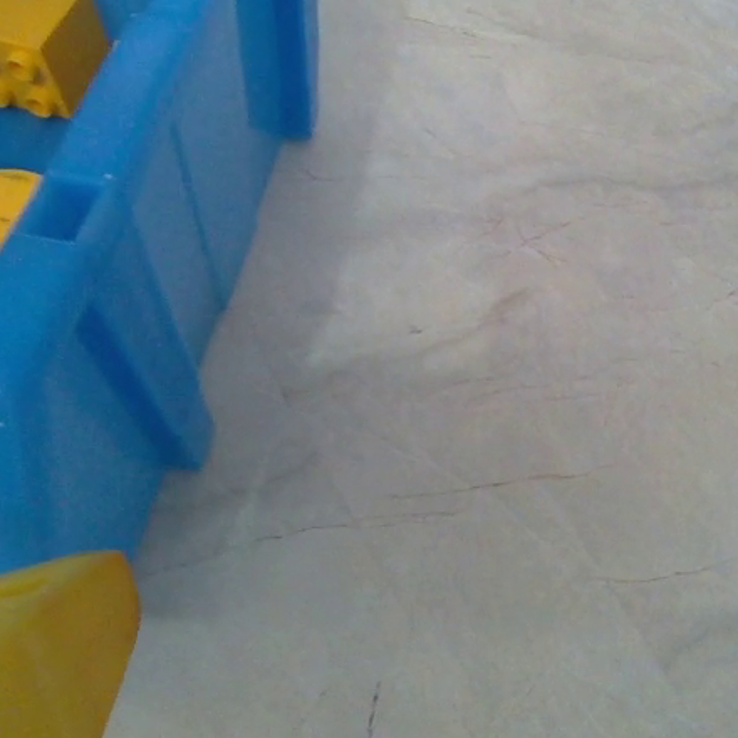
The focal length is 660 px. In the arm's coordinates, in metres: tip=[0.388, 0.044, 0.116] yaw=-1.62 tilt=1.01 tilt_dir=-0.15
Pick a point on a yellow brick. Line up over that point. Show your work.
Yellow brick: pixel (29, 32)
Going straight down, the gripper lands at: (403, 658)
Gap right in the picture ≈ -0.139 m
Gap up in the picture ≈ 0.187 m
Picture right, in the arm's axes = (cos(yaw), sin(yaw)) = (cos(-1.62), sin(-1.62)) = (-0.049, -0.999)
Picture up, in the arm's axes = (-sin(yaw), cos(yaw)) = (0.999, -0.049)
Move = gap right · picture right + gap up · picture up = -0.139 · (-0.049, -0.999) + 0.187 · (0.999, -0.049) = (0.194, 0.130) m
New position = tip + move = (0.388, 0.044) + (0.194, 0.130) = (0.582, 0.174) m
Length of the move = √(0.194² + 0.130²) = 0.234 m
Lined up to begin with (within 0.02 m)? 0.234 ≥ 0.02, so no
